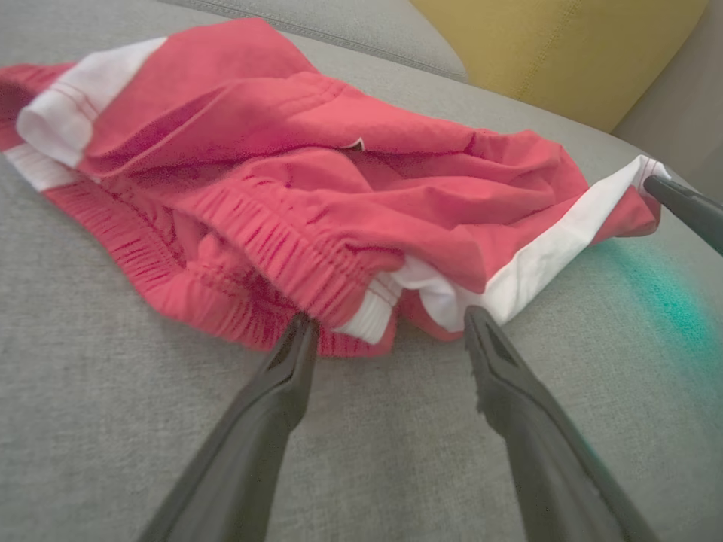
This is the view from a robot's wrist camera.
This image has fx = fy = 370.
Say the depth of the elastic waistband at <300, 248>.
Approximately 9.9cm
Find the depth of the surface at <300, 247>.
Approximately 9.9cm
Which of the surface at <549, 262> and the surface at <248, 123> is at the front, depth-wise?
The surface at <248, 123>
